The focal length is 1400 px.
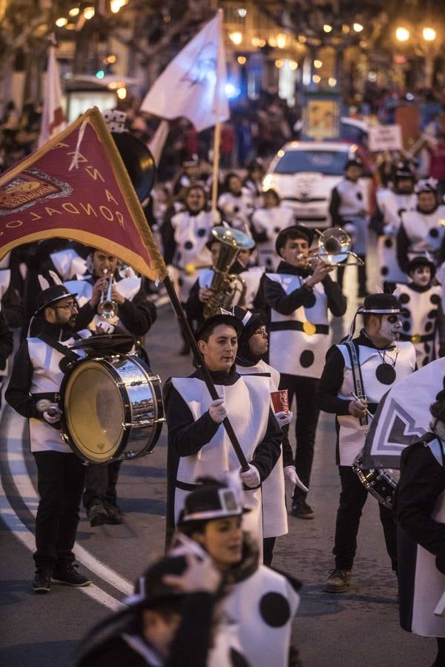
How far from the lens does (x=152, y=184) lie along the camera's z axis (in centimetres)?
1205

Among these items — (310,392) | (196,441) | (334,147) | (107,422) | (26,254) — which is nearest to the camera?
(196,441)

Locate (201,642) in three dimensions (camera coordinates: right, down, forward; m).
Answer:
(-0.06, 0.89, 4.00)

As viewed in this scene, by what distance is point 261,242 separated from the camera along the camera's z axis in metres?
18.4

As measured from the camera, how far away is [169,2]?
6162cm

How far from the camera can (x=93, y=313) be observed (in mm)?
9727

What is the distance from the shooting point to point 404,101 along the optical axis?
4116 cm

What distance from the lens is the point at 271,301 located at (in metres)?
10.2

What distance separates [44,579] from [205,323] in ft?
7.03

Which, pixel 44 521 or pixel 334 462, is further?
pixel 334 462

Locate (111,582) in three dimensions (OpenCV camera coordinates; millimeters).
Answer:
(-668, 1498, 8422)

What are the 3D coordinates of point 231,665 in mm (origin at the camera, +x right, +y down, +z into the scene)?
(26, 1015, 4266)

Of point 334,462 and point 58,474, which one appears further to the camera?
point 334,462

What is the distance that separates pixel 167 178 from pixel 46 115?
25335 mm

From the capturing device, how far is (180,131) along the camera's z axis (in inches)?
1724

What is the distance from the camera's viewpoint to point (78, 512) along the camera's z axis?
842 centimetres

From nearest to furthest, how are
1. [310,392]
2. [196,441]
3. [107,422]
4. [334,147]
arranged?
[196,441] < [107,422] < [310,392] < [334,147]

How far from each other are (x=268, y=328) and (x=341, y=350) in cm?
238

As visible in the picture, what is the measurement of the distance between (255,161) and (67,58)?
1859 inches

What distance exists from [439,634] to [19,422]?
7.93 m

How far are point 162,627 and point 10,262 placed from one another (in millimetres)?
8133

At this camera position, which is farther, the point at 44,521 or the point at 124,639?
the point at 44,521

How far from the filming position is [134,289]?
10344 millimetres
